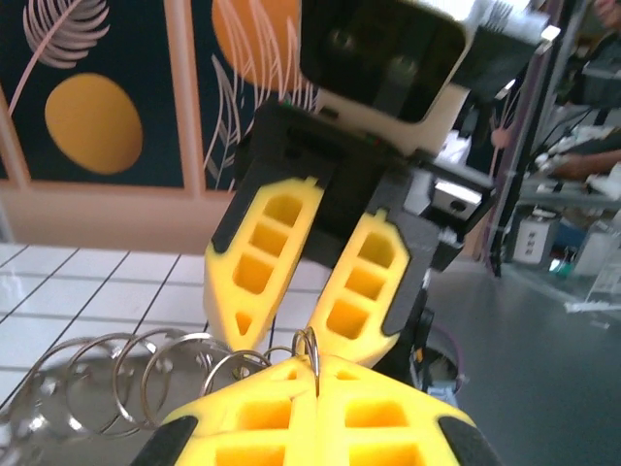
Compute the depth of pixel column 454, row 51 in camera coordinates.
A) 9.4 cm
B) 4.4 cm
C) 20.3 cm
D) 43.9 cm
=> A
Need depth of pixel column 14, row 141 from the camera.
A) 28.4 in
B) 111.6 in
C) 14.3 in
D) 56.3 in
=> A
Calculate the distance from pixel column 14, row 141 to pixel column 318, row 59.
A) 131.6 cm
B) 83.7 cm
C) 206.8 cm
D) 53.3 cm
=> B
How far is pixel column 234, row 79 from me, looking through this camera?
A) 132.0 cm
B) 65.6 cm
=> B
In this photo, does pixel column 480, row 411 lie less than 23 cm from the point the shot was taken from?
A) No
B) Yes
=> A
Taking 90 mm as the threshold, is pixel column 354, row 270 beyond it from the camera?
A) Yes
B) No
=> A
